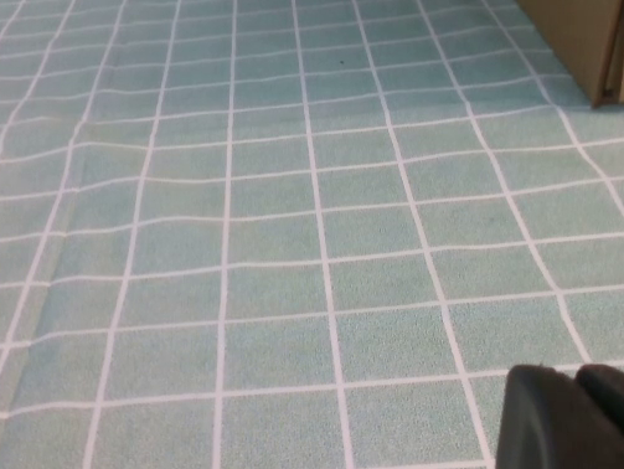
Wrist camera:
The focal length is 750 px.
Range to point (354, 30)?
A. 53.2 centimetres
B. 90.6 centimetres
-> A
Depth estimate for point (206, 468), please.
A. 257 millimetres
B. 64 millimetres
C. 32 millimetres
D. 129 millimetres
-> A
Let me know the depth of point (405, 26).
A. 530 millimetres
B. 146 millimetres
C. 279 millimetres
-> A
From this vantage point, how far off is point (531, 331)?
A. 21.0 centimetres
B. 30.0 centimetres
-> B
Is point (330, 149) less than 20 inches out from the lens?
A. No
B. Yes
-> B
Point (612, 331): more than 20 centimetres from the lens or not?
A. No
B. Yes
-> B
